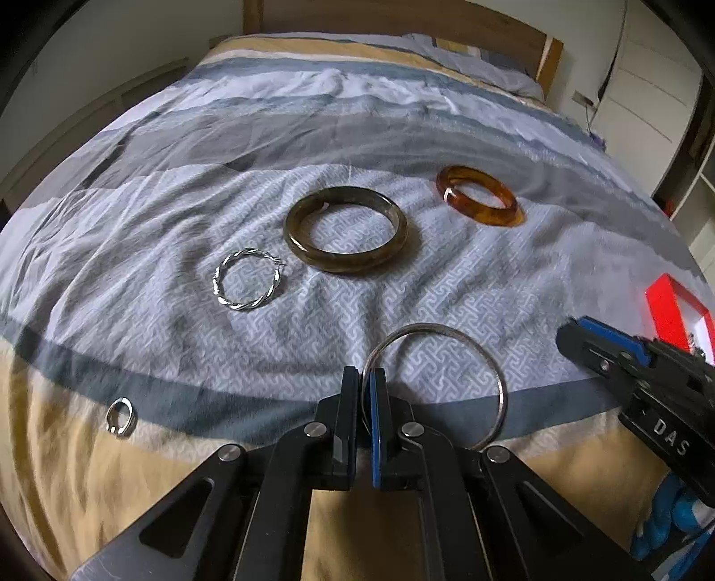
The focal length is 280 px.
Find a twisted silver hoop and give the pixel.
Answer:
(218, 281)

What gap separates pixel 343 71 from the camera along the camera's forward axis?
546 mm

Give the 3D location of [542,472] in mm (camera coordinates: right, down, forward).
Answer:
(89, 83, 96)

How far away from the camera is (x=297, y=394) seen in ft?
0.37

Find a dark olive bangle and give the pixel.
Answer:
(349, 264)

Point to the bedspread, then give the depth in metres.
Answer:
[402,133], 0.268 metres

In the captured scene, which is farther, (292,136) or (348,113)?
(348,113)

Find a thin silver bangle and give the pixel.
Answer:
(501, 389)

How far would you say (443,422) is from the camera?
0.11 metres

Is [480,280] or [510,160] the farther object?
[510,160]

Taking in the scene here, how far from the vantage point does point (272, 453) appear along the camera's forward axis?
0.07 m

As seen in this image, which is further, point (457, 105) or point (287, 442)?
point (457, 105)

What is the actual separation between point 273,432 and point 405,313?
8.5 cm

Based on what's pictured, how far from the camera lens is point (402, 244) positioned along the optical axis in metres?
0.16

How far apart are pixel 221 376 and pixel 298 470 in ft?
0.23

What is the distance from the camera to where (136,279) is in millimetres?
126

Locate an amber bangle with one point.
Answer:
(491, 216)

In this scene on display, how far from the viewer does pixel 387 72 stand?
1.941 ft

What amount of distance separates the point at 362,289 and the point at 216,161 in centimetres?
19.4

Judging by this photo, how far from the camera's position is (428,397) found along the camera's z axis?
11.7 centimetres

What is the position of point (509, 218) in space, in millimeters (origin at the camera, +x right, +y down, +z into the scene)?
(121, -72, 198)

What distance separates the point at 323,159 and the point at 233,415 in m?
0.21
